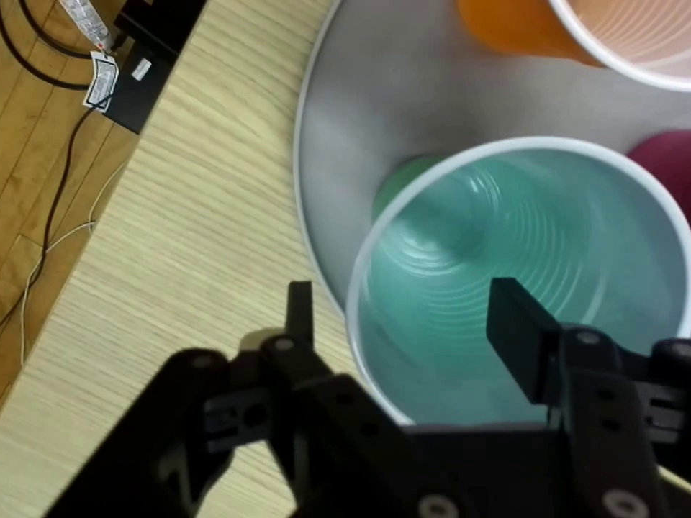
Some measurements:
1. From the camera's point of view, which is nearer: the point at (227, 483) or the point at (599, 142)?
point at (599, 142)
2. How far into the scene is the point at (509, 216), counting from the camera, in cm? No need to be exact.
24
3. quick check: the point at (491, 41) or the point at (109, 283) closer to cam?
point at (491, 41)
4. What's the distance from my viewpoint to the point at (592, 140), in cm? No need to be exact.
25
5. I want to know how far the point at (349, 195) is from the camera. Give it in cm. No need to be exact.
25
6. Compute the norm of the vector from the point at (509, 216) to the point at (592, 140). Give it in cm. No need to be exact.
6
